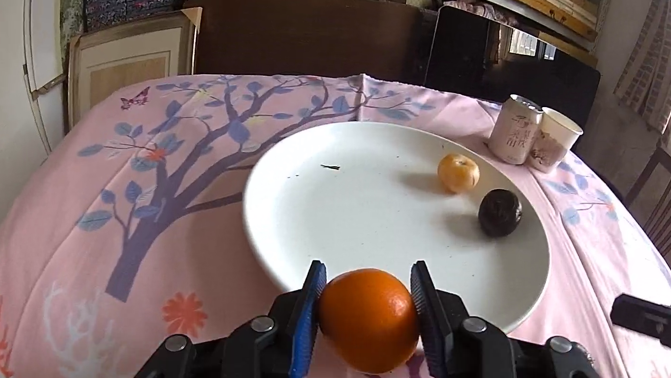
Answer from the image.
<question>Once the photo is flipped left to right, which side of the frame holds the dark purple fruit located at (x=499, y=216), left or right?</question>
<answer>left</answer>
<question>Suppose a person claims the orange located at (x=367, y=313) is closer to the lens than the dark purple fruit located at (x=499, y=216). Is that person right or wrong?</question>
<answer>right</answer>
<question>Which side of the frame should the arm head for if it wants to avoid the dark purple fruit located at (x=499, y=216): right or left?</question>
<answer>left</answer>
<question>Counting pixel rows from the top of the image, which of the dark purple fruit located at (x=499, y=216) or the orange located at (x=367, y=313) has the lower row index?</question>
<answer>the dark purple fruit</answer>
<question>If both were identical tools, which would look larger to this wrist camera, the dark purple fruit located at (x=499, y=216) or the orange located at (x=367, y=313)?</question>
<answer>the orange</answer>
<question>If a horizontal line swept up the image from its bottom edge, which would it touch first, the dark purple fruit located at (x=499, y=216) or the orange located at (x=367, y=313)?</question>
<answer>the orange</answer>
